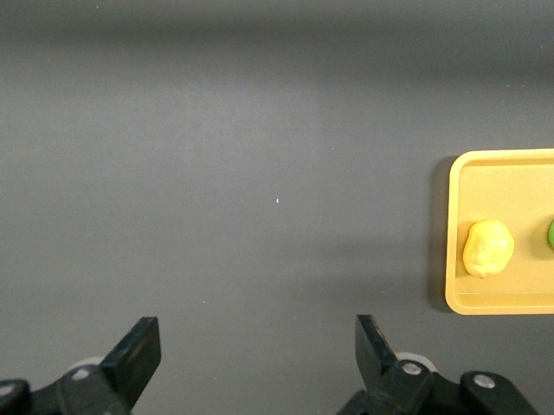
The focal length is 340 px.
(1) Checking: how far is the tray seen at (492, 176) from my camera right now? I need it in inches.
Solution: Roughly 21.0 in from the viewpoint.
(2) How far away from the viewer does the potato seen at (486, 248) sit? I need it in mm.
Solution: Depth: 502 mm.
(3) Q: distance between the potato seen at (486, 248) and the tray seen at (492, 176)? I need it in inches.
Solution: Best guess: 4.7 in.
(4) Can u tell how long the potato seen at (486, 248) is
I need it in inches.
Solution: About 3.6 in.
